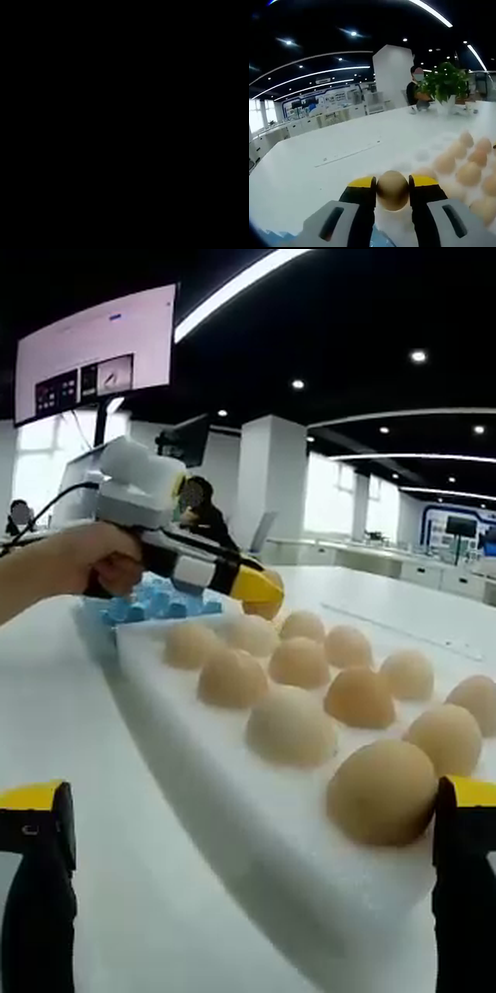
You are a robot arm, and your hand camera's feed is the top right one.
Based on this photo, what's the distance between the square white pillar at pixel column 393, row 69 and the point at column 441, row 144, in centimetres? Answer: About 325.9 centimetres
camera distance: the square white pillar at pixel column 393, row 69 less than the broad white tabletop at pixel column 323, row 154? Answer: Nope
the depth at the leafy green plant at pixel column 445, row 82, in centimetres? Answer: About 47.1 centimetres
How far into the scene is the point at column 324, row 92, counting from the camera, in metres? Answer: About 5.036 metres
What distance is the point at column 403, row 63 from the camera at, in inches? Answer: About 120.3 inches
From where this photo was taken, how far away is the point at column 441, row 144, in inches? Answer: About 8.7 inches
